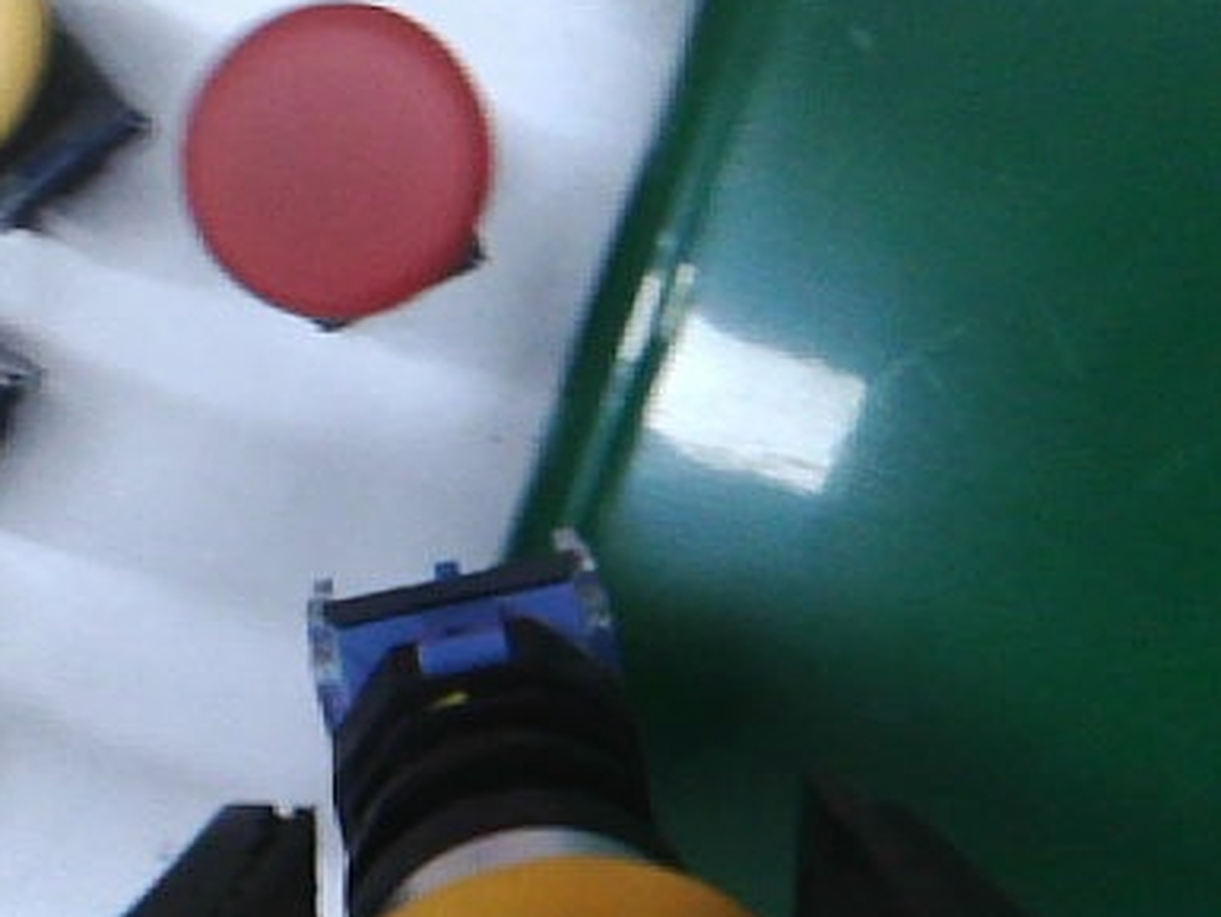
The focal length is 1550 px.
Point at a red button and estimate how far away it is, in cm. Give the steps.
Pixel: (340, 144)
Opposite edges: (201, 230), (473, 93)
Size in pixels = sqrt((473 - 201)**2 + (230 - 93)**2) = 305 px
Real size ~ 3.7 cm
Depth = focal length * real size / size in pixels = 1550 * 3.7 / 305 = 18.8 cm
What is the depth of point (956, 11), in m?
0.196
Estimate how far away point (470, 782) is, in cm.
13.1
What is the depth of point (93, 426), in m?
0.266
